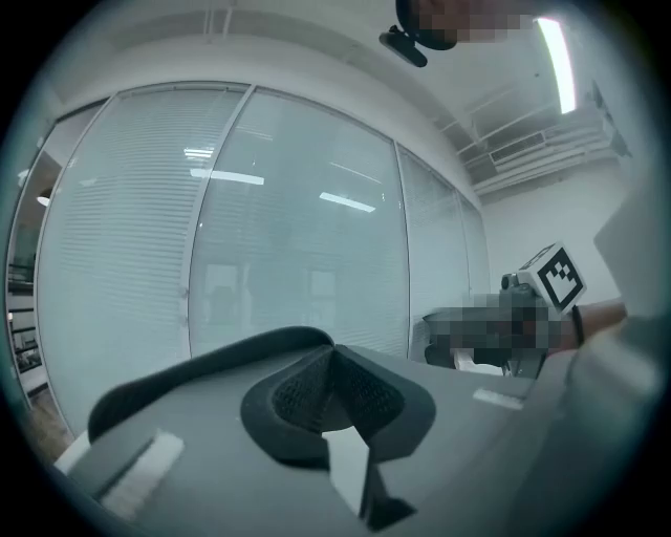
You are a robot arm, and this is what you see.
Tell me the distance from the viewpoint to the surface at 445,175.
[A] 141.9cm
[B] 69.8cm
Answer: A
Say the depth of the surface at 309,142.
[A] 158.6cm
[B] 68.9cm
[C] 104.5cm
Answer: B
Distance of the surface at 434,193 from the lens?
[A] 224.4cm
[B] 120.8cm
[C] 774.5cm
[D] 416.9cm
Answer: B
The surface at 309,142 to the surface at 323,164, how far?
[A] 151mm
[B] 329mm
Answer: A
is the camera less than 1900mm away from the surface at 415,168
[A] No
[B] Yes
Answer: B
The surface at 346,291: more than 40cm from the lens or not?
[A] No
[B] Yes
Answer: B
